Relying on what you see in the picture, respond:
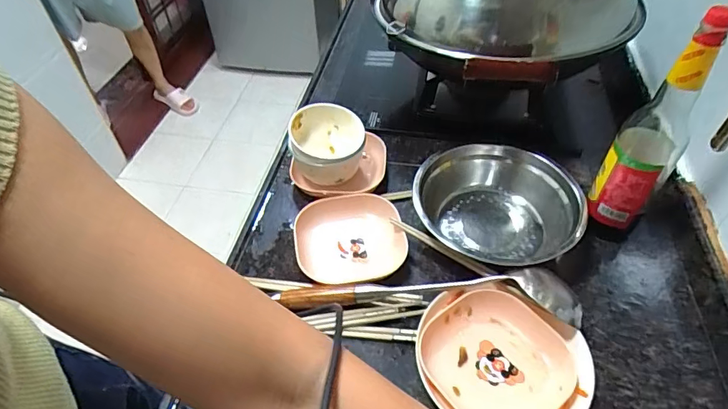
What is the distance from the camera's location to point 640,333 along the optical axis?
519 mm

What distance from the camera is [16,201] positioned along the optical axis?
0.19 metres

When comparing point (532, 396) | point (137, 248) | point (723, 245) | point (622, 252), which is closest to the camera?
point (137, 248)

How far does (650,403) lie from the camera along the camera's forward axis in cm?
46.9

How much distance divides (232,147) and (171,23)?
84.2 centimetres

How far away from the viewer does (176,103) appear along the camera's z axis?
204.4 cm

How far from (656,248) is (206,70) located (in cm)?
210.7

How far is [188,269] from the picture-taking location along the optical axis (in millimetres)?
238

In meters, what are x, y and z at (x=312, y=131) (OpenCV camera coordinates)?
(-0.078, -0.110, 0.685)

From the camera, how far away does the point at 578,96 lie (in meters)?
0.87

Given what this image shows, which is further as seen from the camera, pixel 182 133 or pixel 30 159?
pixel 182 133

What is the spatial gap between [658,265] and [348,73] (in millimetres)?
976

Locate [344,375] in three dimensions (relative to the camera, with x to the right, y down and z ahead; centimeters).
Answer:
(-1.1, 9.8, 25.9)

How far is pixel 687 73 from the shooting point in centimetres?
45.1

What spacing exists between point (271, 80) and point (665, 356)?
1.90m

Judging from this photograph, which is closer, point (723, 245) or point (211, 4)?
point (723, 245)

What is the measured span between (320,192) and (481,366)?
31.6cm

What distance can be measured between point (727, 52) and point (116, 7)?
6.076 feet

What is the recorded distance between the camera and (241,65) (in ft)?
7.18

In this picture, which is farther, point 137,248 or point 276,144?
point 276,144

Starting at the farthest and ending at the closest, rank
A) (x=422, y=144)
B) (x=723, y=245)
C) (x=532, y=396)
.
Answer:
(x=422, y=144)
(x=723, y=245)
(x=532, y=396)

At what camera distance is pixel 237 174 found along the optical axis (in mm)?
1872

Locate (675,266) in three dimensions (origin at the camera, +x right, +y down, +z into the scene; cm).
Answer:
(39.4, 7.9, 57.6)
